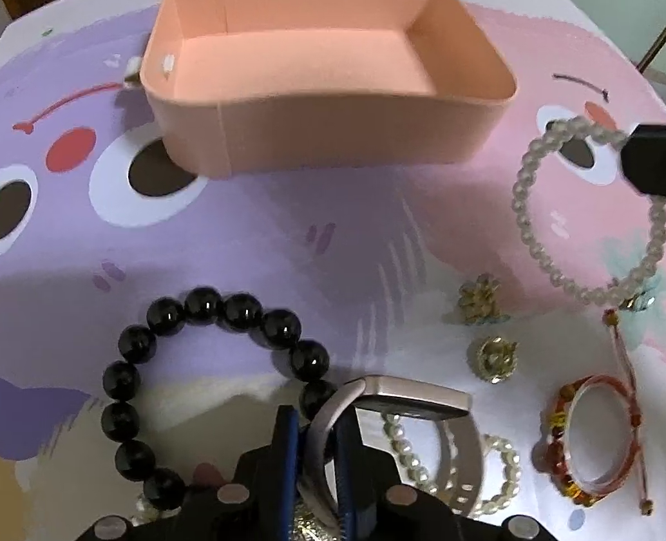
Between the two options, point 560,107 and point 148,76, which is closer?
point 148,76

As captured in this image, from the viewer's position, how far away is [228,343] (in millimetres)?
147

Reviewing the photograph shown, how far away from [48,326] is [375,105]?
0.552ft

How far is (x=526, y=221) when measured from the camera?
17.8 cm

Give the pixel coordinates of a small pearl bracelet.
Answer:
(511, 475)

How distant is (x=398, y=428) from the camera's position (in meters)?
0.14

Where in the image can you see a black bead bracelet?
(131, 372)

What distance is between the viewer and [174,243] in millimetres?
163

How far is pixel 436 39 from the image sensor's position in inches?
9.32

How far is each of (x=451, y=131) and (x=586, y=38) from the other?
332 millimetres

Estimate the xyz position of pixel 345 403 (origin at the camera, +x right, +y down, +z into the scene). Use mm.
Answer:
(4, 38, 110)

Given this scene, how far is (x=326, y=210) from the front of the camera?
17.6 cm

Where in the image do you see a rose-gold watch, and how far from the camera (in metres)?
(414, 406), 0.118 metres

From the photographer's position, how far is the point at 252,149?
0.16 m

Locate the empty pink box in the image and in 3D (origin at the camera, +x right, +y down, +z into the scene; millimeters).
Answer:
[330, 140], at (0, -57, 169)

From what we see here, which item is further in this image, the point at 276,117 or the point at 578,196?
the point at 578,196

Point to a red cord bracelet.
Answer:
[562, 449]

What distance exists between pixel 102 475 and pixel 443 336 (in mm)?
150

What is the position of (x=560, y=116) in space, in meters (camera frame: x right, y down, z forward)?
(0.161, -0.113, 0.234)

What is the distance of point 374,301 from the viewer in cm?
16.1

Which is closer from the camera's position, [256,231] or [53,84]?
[256,231]

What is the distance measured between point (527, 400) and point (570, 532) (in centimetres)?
6.9

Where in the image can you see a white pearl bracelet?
[530, 230]
